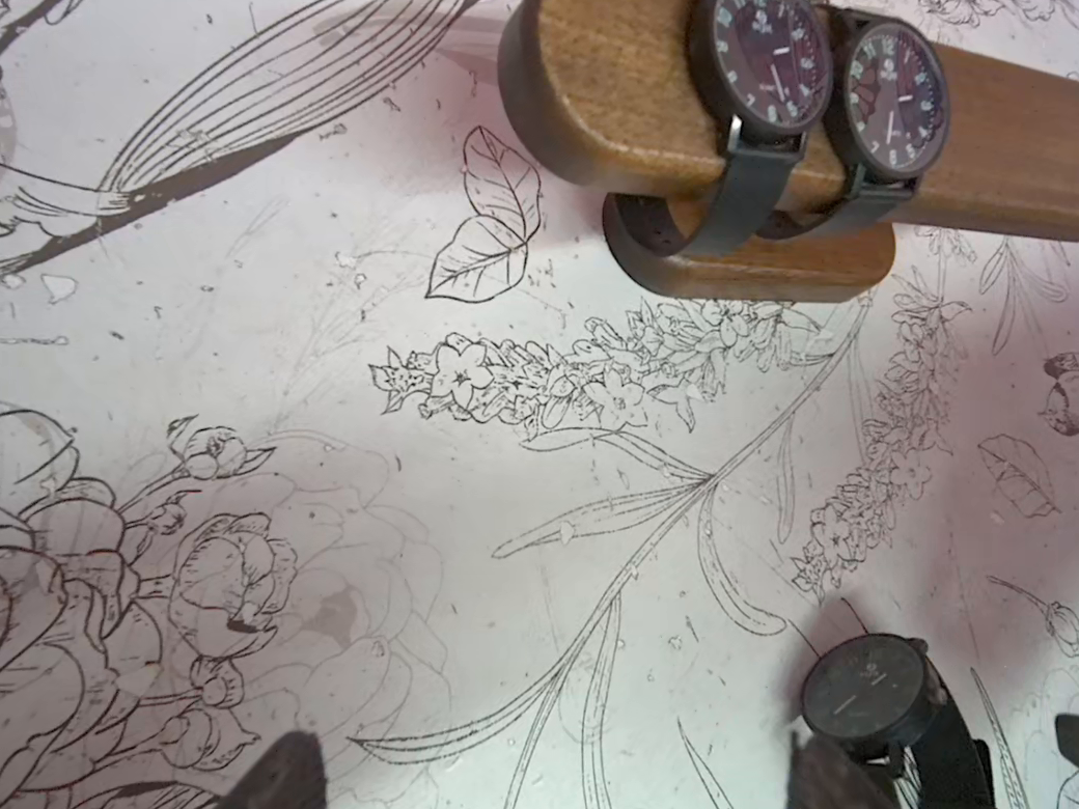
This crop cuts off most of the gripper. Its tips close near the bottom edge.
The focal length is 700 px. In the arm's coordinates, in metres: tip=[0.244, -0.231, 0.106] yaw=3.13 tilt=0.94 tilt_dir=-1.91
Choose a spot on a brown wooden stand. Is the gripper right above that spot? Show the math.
Brown wooden stand: at (1046, 165)
Spot straight below the gripper: (405, 737)
Error right in the image: about 0.181 m
Error up in the image: about 0.161 m
Image right, in the arm's axes = (cos(yaw), sin(yaw)) = (cos(3.13), sin(3.13)) = (-1.000, 0.012)
Image up, in the arm's axes = (-sin(yaw), cos(yaw)) = (-0.012, -1.000)
Move = error right * image right + error up * image up = 0.181 * (-1.000, 0.012) + 0.161 * (-0.012, -1.000) = (-0.183, -0.159) m
Target = tip + move = (0.244, -0.231) + (-0.183, -0.159) = (0.061, -0.390) m
Length of the move = sqrt((-0.183)^2 + (-0.159)^2) = 0.242 m
Lined up (within 0.02 m)? 0.242 >= 0.02, so no
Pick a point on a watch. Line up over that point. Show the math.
Watch: at (887, 117)
Spot straight below the gripper: (405, 737)
Error right in the image: about 0.097 m
Error up in the image: about 0.144 m
Image right, in the arm's axes = (cos(yaw), sin(yaw)) = (cos(3.13), sin(3.13)) = (-1.000, 0.012)
Image up, in the arm's axes = (-sin(yaw), cos(yaw)) = (-0.012, -1.000)
Move = error right * image right + error up * image up = 0.097 * (-1.000, 0.012) + 0.144 * (-0.012, -1.000) = (-0.099, -0.143) m
Target = tip + move = (0.244, -0.231) + (-0.099, -0.143) = (0.145, -0.374) m
Length of the move = sqrt((-0.099)^2 + (-0.143)^2) = 0.174 m
Lined up to begin with (within 0.02 m)? 0.174 >= 0.02, so no
